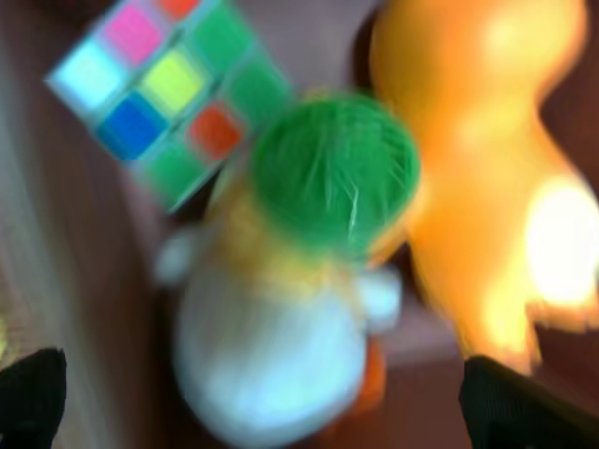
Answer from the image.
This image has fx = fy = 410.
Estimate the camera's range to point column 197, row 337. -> approximately 14 cm
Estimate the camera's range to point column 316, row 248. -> approximately 13 cm
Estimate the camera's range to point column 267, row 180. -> approximately 12 cm
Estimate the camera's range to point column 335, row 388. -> approximately 15 cm
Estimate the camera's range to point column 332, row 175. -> approximately 12 cm
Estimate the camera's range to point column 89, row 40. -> approximately 12 cm
